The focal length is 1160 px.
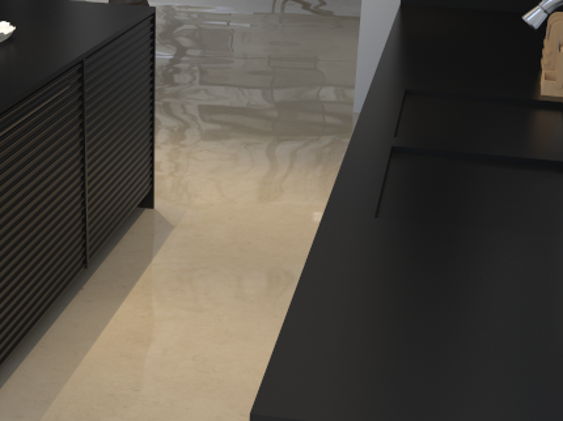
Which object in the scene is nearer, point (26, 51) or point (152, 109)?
point (26, 51)

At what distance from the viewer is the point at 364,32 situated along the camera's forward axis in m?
6.63

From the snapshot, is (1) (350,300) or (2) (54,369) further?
(2) (54,369)

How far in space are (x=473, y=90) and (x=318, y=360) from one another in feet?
6.53

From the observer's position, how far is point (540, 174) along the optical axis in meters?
2.89

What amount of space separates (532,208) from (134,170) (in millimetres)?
2332

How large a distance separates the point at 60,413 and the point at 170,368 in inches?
17.0

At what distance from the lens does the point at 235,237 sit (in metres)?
4.75

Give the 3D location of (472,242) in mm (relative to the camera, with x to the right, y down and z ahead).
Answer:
(385, 66, 2357)

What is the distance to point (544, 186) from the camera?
9.20 ft

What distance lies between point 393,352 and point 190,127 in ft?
14.9

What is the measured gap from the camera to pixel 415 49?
4.21m

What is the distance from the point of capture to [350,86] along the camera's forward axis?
7.39 m

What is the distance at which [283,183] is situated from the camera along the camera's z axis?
5.45 meters

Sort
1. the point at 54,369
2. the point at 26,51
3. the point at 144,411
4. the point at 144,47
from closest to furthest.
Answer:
the point at 144,411 → the point at 54,369 → the point at 26,51 → the point at 144,47

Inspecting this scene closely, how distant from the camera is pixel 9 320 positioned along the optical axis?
339 cm

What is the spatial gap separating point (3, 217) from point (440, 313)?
1644mm

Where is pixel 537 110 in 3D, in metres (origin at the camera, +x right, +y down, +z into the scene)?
(0.76, -0.30, 3.51)

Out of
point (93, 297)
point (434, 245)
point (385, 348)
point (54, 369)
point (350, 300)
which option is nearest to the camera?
point (385, 348)

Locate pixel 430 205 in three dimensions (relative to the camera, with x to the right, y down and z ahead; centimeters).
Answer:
(33, -1, 262)

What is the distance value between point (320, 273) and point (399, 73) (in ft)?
5.82

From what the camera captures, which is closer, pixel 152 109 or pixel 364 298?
pixel 364 298

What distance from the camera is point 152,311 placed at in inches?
158
